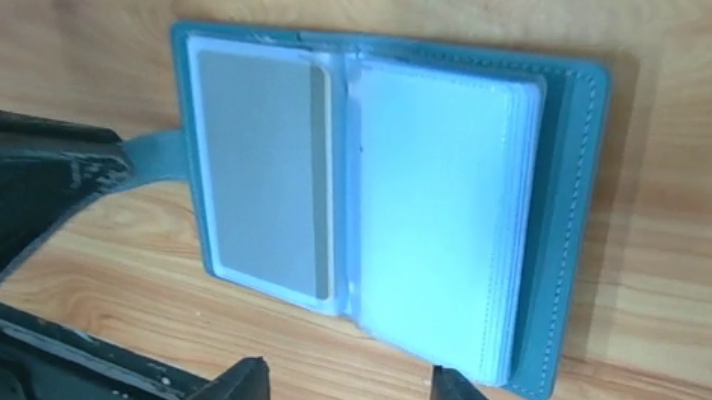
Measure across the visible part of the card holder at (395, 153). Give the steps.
Actual size ≈ 9.7 cm
Opposite edges: (353, 319), (393, 40)
Size in pixels = sqrt((393 - 353)^2 + (319 - 40)^2) = 282 px
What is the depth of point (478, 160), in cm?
17.9
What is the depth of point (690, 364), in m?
0.194
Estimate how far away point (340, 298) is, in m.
0.240
